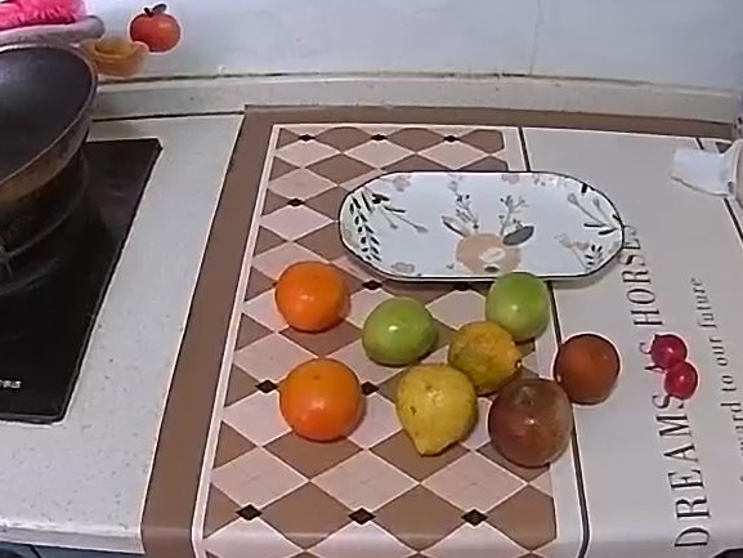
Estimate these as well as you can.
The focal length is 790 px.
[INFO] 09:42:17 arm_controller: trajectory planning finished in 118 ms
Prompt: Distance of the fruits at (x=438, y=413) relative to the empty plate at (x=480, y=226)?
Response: 26.2 centimetres

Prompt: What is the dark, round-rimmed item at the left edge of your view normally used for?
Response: It is a pan, normally used for cooking food on a stove.

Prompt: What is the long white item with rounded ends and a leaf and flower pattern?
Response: It is a serving plate.

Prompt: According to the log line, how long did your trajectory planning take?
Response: Your trajectory planning took 118 ms.

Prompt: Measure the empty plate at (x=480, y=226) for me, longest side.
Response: 28.7 centimetres

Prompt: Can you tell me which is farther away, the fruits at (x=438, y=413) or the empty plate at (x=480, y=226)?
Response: The empty plate

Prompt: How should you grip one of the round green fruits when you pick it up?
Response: Close your gripper gently around its sides so that it doesn't get bruised or roll away.

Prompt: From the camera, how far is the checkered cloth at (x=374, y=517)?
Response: 57.3 centimetres

